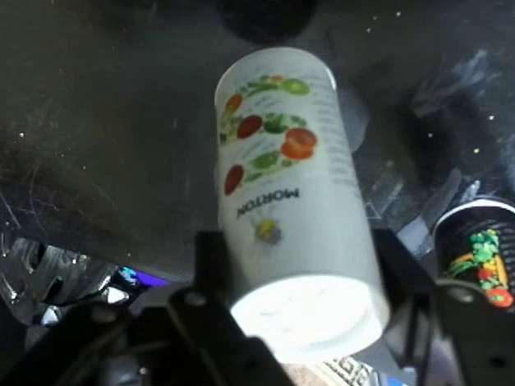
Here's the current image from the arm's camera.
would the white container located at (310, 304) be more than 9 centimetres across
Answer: No
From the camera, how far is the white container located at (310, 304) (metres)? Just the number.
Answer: 0.146
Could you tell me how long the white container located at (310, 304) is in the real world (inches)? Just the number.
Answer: 3.7
